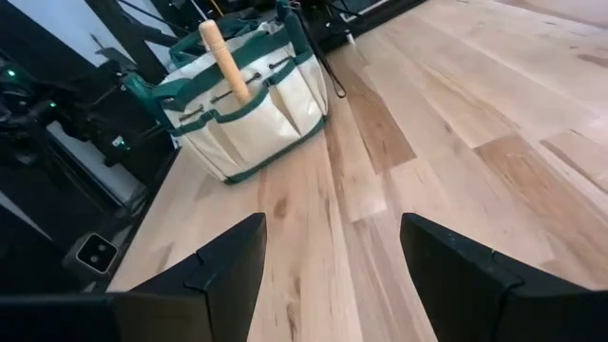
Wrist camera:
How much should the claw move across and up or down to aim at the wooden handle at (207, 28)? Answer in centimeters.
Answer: left 11.7 centimeters, up 8.3 centimeters
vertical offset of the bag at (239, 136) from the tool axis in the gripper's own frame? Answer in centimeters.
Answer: down 3.5 centimeters
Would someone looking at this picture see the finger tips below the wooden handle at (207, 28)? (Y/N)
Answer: Y
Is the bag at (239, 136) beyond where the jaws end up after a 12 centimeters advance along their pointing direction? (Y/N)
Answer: Y
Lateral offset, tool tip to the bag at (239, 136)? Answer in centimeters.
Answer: left 9.5 centimeters
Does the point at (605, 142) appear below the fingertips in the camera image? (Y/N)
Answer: N
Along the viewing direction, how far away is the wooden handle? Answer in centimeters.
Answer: 31.6 centimeters
